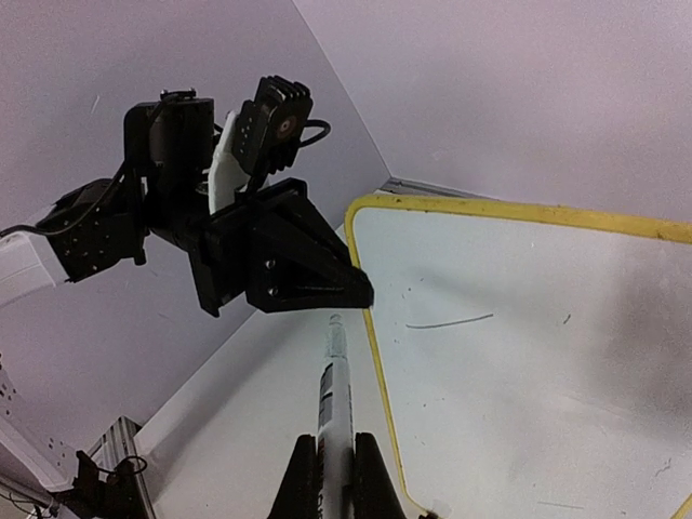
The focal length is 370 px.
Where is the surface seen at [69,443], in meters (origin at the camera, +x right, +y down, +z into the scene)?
(-0.533, 0.364, 0.545)

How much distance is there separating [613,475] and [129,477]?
0.671m

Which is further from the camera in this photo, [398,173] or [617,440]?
[398,173]

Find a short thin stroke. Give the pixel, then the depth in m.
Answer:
(451, 323), 0.171 m

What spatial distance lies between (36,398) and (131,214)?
1.768 ft

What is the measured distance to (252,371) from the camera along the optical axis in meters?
0.571

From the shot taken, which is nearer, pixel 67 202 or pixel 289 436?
pixel 67 202

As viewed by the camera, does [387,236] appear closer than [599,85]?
Yes

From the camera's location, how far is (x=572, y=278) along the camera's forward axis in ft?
0.379

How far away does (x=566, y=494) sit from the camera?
0.514 feet

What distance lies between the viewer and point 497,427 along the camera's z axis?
6.99 inches

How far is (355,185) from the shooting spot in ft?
2.515

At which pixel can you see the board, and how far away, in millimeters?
(519, 368), 150 millimeters

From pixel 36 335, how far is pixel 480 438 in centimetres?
65.0

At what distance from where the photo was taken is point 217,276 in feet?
0.718

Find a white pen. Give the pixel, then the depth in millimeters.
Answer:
[333,389], 110 millimeters

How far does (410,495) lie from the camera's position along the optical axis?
299 mm

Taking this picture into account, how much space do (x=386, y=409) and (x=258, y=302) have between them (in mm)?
119

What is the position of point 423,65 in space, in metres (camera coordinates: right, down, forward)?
(0.127, -0.290, 0.493)

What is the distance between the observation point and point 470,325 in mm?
162
